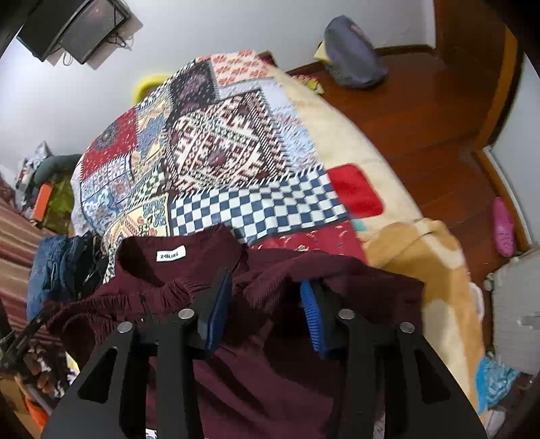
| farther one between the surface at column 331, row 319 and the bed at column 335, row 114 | bed at column 335, row 114 |
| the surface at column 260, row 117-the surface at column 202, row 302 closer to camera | surface at column 202, row 302 |
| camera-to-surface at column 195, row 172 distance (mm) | 378 |
